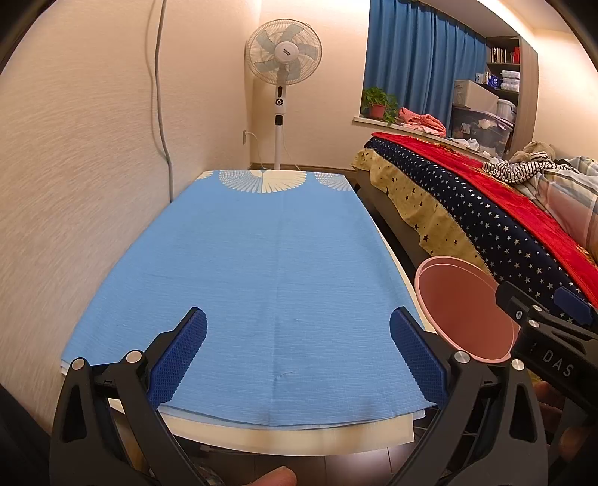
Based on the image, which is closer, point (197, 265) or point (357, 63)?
point (197, 265)

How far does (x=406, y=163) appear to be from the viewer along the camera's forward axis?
75.3cm

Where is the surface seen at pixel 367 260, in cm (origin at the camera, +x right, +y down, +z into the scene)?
(11.4, 2.7, 37.0)

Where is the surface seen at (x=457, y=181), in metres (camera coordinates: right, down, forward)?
(0.428, -0.170, 0.500)

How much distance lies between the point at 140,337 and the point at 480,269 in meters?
0.600

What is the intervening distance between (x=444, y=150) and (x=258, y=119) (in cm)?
122.3

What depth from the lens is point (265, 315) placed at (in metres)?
0.267

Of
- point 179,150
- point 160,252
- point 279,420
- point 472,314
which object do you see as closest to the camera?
point 279,420

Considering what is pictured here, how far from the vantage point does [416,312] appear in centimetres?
27.2

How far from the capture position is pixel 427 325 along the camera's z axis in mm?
261

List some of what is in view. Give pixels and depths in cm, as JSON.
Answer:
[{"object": "standing fan", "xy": [283, 56], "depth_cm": 94.2}, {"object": "potted plant", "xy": [378, 101], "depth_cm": 154.9}, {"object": "light blue cloth", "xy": [262, 262], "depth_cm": 35.0}]

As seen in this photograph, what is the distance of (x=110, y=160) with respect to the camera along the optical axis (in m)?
0.247

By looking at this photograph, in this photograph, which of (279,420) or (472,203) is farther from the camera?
(472,203)

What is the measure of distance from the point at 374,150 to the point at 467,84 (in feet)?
6.122

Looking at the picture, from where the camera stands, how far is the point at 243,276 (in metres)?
0.320

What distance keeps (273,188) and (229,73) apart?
0.656 m

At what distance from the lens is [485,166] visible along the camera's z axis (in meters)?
0.766

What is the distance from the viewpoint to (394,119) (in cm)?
162.4
